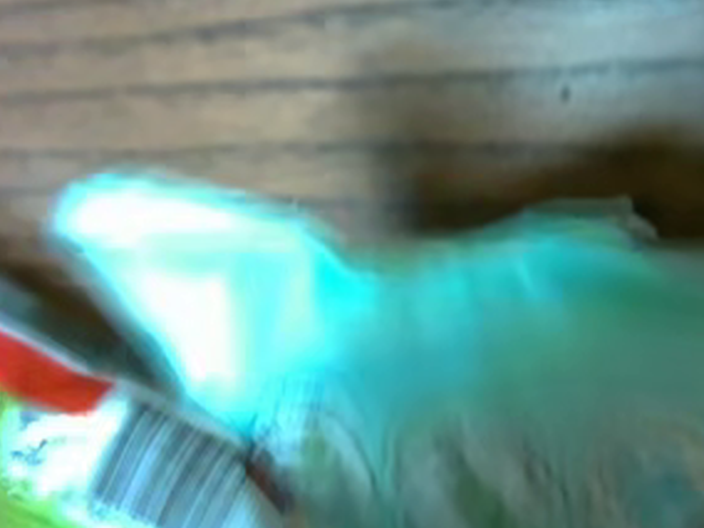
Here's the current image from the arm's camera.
(1) I'd like the distance from the camera to pixel (556, 313). Use millimeters. A rough figure will do. Digits only.
Solution: 99
(2) Which is further off, pixel (28, 313) or pixel (581, 187)?
Solution: pixel (28, 313)
(3) Check if pixel (221, 60) is closer to camera than pixel (576, 110). Reply YES or NO.
Solution: NO
(4) Estimate depth: pixel (397, 479). Use millimeters. A rough figure will do. Digits only.
Solution: 89
(5) If I'm looking through this camera, how far away is pixel (499, 189)? Use millimeters. A rough figure will do. Digits only.
Solution: 110
